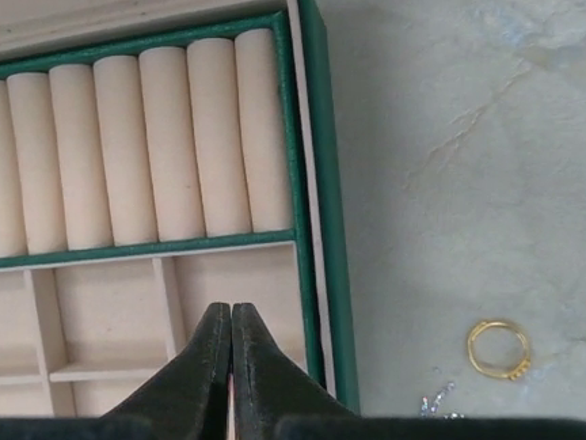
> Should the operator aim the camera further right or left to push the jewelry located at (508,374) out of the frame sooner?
left
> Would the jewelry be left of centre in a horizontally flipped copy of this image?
yes
